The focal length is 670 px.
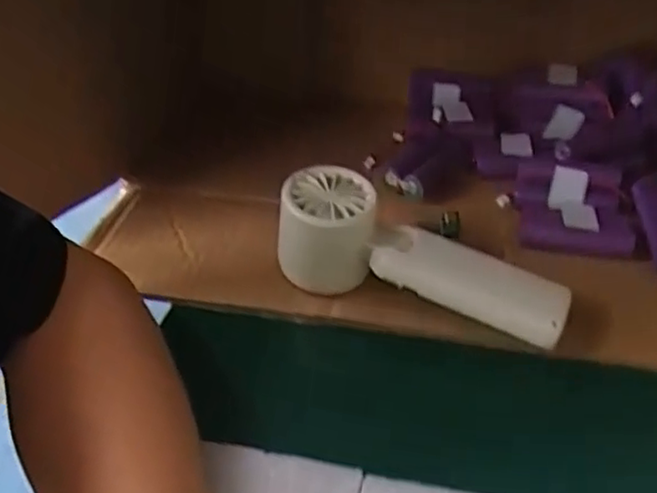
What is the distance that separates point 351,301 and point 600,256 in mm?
156

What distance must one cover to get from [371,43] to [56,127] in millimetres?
333

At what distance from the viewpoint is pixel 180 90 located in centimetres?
52.3

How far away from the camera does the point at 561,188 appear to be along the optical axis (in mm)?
439

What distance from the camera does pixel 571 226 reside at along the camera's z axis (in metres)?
0.412

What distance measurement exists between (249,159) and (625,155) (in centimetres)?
28.2

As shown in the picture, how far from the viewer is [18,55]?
2.123 ft

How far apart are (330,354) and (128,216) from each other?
7.17 inches

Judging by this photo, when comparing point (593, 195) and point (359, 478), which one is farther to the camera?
point (593, 195)

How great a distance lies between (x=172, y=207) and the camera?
471mm

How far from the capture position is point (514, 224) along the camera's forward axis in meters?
0.437

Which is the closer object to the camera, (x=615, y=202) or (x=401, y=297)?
(x=401, y=297)

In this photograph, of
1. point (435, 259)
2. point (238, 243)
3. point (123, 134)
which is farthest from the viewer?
point (123, 134)

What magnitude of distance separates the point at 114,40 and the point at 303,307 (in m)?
0.300

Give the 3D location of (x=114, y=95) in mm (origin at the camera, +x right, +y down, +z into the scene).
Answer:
(-188, -133, 590)

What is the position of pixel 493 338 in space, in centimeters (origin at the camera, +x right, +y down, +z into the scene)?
(8.9, 5.0, 36.2)

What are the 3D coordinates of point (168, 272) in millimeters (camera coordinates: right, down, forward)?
(-99, 16, 416)

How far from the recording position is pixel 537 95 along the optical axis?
0.491 m

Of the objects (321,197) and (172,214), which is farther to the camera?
(172,214)

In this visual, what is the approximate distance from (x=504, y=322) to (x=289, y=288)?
0.406 ft

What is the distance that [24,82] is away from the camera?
66.5 centimetres

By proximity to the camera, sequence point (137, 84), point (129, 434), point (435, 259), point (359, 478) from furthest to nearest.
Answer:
point (137, 84) → point (435, 259) → point (359, 478) → point (129, 434)

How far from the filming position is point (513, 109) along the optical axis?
50.3cm
